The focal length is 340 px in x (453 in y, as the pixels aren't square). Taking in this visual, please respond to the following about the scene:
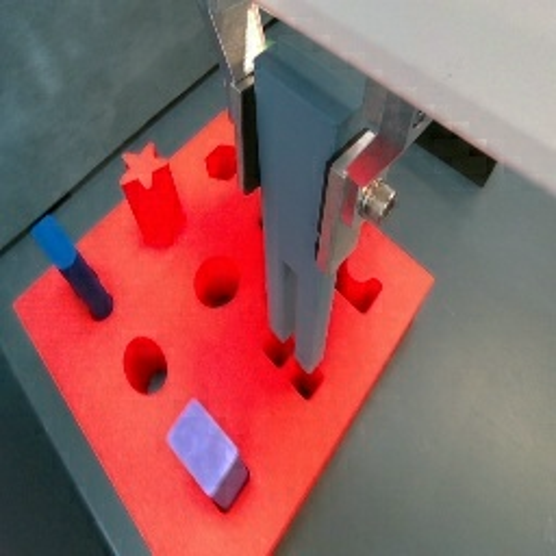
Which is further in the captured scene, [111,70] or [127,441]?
[111,70]

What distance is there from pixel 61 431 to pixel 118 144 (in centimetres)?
23.9

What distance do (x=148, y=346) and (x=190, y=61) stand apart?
29.6 centimetres

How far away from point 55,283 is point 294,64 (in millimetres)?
240

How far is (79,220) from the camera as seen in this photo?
355mm

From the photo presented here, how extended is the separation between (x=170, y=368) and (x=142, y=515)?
0.069 metres

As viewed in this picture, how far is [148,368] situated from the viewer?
0.897 ft

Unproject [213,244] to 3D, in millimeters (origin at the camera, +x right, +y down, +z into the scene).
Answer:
(-46, -22, 275)

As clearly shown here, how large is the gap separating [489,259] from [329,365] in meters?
0.199

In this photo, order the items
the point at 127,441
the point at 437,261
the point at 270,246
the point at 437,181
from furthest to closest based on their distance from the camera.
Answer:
the point at 437,181 → the point at 437,261 → the point at 127,441 → the point at 270,246

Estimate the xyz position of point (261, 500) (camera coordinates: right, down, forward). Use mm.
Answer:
(-6, 98, 201)

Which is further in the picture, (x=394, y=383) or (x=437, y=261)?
(x=437, y=261)

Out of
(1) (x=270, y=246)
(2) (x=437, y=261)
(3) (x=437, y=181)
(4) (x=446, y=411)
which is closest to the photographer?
(1) (x=270, y=246)

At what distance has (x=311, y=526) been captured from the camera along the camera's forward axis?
0.783ft

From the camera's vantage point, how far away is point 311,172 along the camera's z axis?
12.3 cm

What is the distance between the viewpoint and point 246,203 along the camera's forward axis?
0.291 meters

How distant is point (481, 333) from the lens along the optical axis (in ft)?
0.956

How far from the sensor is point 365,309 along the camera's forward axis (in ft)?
0.901

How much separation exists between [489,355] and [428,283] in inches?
3.32

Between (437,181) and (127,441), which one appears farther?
(437,181)

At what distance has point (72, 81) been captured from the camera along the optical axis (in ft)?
1.179

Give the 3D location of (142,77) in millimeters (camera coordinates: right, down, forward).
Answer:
(-151, -179, 396)

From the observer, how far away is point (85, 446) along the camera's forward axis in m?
0.265
